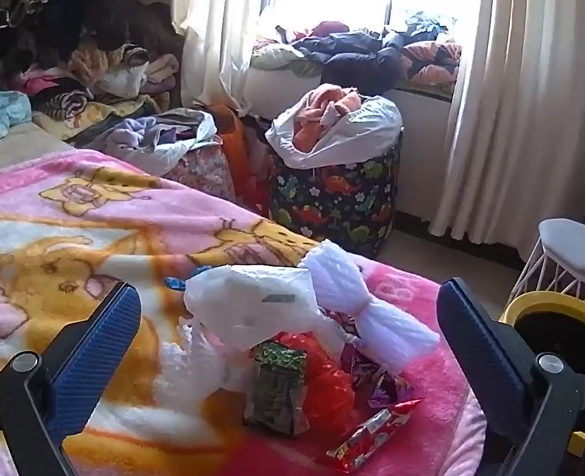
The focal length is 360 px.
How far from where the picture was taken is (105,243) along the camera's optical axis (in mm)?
469

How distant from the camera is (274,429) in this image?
24.6 centimetres

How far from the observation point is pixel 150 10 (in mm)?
1601

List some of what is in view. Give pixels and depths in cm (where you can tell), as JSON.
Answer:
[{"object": "pink blanket", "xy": [7, 261], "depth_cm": 37.8}, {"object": "white foam net", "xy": [367, 303]}, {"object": "purple wrapper", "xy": [373, 380], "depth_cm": 29.9}, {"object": "orange-red wrapper", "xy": [328, 380], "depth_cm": 25.6}, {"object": "white plastic bag", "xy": [252, 306], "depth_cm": 21.1}, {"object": "green packet", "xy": [276, 389], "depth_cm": 25.5}]

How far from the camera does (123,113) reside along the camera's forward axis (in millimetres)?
1535

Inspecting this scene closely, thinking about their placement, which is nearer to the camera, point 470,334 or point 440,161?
point 470,334

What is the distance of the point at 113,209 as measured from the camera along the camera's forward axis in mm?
545

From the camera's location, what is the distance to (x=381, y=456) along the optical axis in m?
0.247

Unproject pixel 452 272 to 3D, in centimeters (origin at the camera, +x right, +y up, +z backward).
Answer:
(66.0, -15.6, -140.9)

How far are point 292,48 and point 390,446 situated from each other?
179.2 cm

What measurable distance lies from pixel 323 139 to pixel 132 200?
0.788 m

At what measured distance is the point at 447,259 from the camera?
1482 millimetres

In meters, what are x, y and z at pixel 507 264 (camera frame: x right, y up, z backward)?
(0.965, -0.145, -1.435)

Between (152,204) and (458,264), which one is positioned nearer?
(152,204)

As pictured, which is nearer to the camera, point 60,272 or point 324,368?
point 324,368

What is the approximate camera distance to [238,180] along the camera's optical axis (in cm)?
175.1

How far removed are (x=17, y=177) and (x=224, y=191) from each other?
1002mm

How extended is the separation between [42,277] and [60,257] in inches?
1.66
